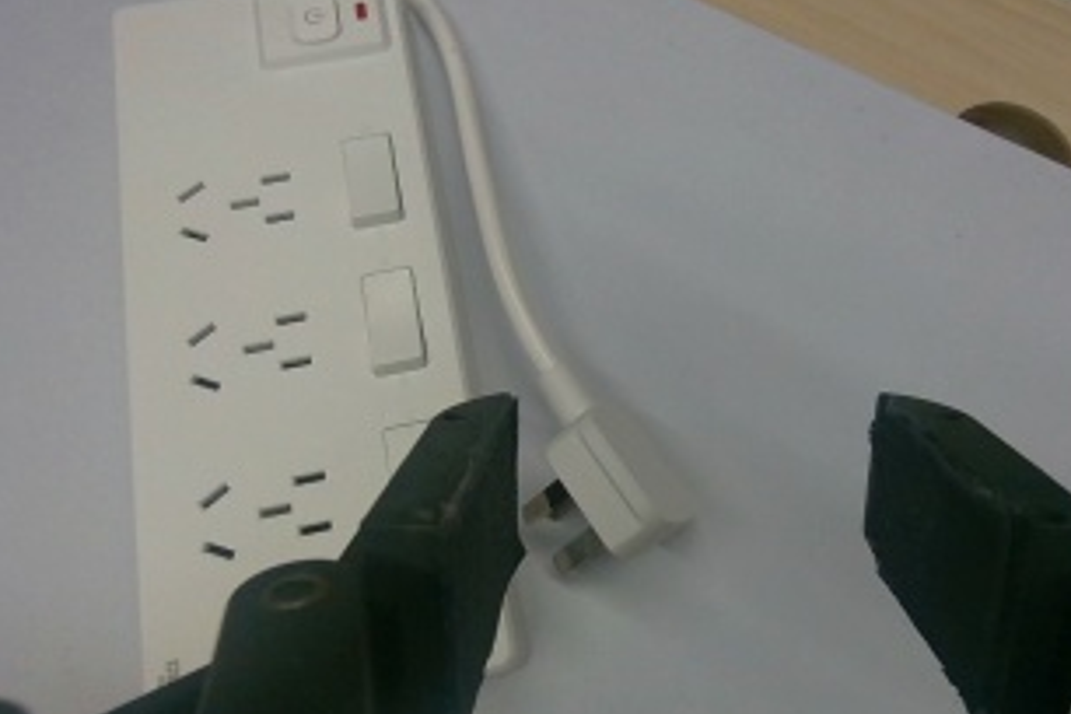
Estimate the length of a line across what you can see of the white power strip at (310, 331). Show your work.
Physical span ≈ 8.5 cm
Endpoints: (131, 340), (452, 324)
Apparent span = √((452 − 131)² + (340 − 324)²) = 321 px
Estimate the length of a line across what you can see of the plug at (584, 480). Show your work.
Physical span ≈ 3.3 cm
Endpoints: (553, 441), (638, 547)
Apparent span = √((638 − 553)² + (547 − 441)²) = 136 px
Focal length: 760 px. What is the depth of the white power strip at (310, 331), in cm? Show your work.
Distance = focal length × physical span / apparent span = 760 × 8.5 / 321 = 20.1 cm
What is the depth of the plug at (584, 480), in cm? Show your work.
Distance = focal length × physical span / apparent span = 760 × 3.3 / 136 = 18.4 cm
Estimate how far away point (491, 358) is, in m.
0.224
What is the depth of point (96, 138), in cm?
24.4
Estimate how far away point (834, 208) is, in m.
0.240
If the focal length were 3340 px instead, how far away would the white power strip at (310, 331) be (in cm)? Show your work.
Distance = focal length × physical span / apparent span = 3340 × 8.5 / 321 = 88.4 cm
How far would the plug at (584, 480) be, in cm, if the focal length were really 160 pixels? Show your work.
Distance = focal length × physical span / apparent span = 160 × 3.3 / 136 = 3.9 cm
